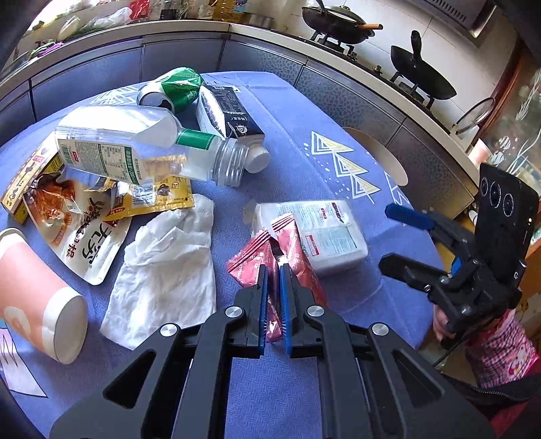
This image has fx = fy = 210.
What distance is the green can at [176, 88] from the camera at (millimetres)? 196
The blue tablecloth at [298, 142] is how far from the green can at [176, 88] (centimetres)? 18.4
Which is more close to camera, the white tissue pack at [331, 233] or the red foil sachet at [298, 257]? red foil sachet
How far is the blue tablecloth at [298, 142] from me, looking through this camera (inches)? 11.2
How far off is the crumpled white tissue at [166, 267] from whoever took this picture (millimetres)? 131
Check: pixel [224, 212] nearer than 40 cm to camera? Yes
